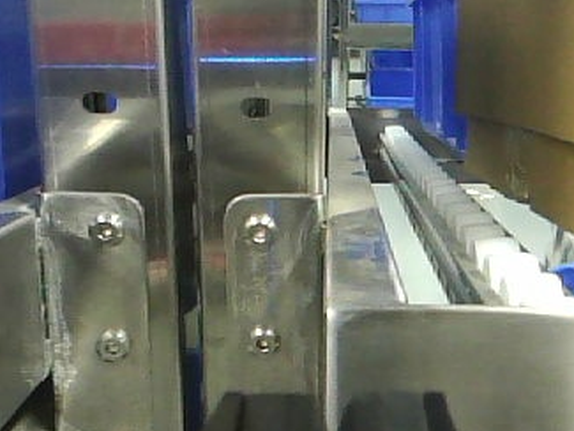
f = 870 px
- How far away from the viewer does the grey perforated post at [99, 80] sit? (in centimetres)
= 32.0
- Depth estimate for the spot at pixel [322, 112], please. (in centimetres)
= 32.7
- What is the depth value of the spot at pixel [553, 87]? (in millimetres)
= 386
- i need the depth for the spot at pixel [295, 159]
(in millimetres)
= 332
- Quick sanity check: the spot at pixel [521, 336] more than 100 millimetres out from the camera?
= Yes
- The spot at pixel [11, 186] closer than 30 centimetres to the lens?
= No
